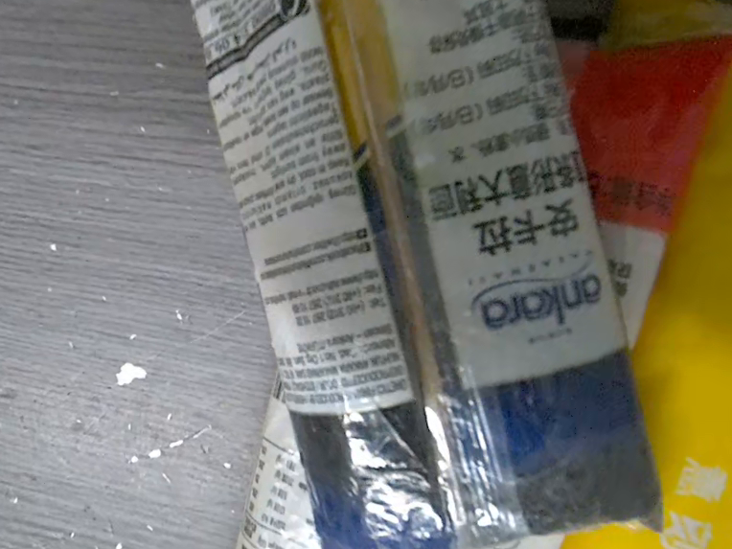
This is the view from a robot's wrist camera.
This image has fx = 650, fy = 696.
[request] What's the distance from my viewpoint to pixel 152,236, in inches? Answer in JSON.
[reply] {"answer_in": 8.1}
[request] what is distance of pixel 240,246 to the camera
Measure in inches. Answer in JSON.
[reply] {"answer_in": 8.1}
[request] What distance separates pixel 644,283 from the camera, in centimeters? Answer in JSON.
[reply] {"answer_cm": 17.3}
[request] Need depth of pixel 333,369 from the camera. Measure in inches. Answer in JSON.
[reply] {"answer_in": 5.9}
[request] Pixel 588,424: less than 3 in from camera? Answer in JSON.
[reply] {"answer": false}
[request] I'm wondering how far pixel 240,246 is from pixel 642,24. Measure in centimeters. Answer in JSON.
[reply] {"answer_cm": 12.0}
